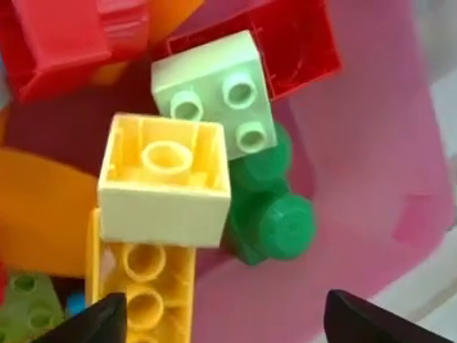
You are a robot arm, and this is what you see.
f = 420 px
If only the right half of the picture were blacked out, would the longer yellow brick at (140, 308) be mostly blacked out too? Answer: No
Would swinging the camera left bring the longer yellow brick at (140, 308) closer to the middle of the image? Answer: Yes
